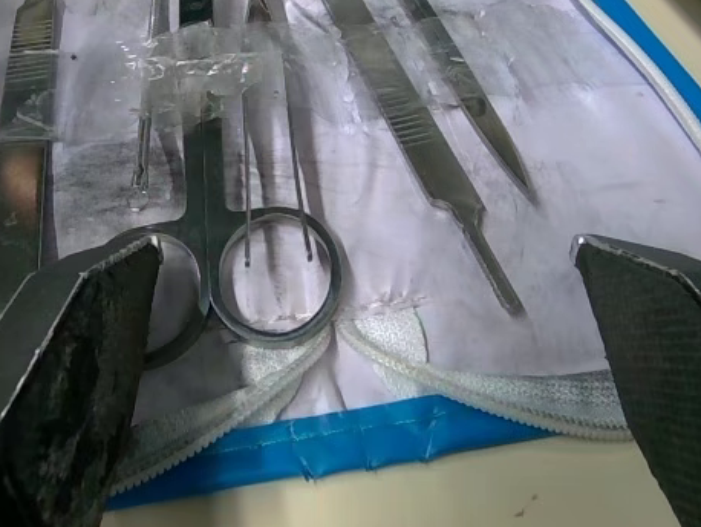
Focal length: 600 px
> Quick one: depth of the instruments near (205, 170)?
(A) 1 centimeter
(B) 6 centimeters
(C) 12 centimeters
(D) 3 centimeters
(C)
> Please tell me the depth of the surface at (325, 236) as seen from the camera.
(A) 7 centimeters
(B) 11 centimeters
(B)
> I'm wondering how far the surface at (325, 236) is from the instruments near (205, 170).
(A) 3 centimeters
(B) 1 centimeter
(A)
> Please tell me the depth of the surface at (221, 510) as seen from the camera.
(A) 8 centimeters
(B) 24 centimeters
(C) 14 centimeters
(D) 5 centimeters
(A)
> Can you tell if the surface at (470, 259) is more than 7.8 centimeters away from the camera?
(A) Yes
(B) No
(A)
